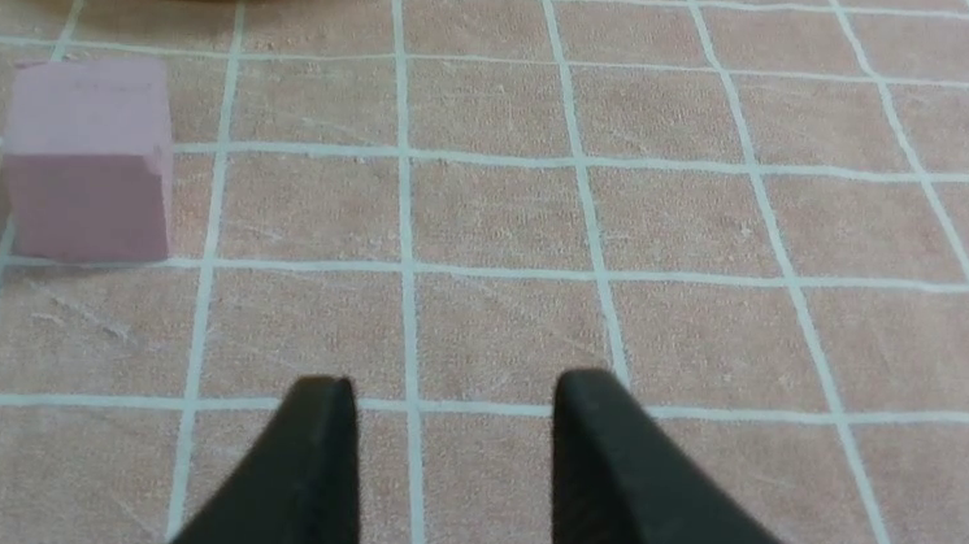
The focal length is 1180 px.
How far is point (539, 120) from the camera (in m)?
0.32
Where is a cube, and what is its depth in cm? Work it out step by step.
Pixel: (86, 157)
Endpoints: (87, 61), (87, 261)
Span in the image = 261 - 61 = 200 px
Real span ≈ 4.7 cm
Depth = focal length · real span / span in the image = 1180 · 4.7 / 200 = 27.7 cm
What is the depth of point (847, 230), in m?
0.30
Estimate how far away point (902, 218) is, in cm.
30.0
